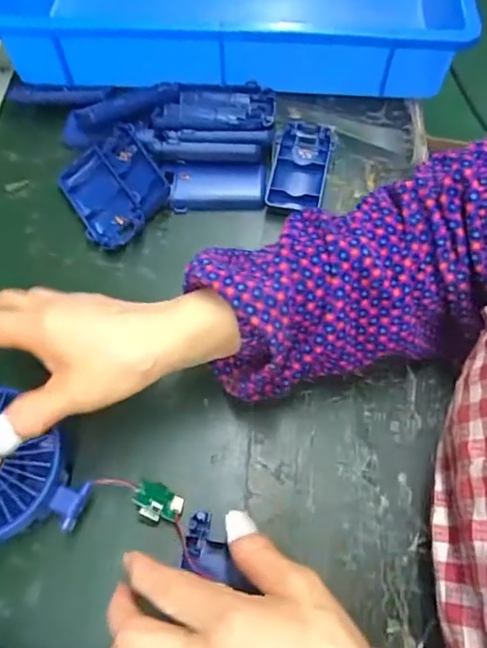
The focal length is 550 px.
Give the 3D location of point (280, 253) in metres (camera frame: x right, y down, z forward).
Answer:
(0.021, -0.040, 0.312)

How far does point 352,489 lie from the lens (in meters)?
0.36

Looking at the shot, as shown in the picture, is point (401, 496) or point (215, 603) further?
point (401, 496)

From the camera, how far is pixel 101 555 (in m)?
0.34

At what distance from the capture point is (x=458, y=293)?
32.9 cm

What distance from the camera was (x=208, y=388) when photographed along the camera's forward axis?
1.302 feet

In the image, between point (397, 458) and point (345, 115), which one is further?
point (345, 115)

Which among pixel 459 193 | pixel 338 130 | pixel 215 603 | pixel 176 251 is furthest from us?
pixel 338 130

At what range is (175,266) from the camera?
0.43 meters

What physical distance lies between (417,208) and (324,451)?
0.550ft

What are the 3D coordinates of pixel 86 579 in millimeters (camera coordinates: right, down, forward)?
(-92, 149, 336)

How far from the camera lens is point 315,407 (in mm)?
386

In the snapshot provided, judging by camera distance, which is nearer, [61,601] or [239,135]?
[61,601]

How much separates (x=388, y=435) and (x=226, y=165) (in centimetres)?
25.2

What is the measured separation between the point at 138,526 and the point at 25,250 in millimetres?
236

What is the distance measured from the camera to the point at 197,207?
17.97 inches

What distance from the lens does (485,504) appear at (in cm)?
25.2

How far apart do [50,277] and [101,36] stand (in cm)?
21.4

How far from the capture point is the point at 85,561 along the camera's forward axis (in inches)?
13.39

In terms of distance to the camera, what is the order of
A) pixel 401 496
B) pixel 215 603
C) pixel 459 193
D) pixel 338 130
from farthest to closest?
1. pixel 338 130
2. pixel 401 496
3. pixel 459 193
4. pixel 215 603

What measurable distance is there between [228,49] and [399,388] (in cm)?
31.5

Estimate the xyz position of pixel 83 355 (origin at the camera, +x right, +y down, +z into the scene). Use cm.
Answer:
(-8.6, 1.7, 30.0)

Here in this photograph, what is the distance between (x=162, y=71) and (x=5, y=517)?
1.259 feet
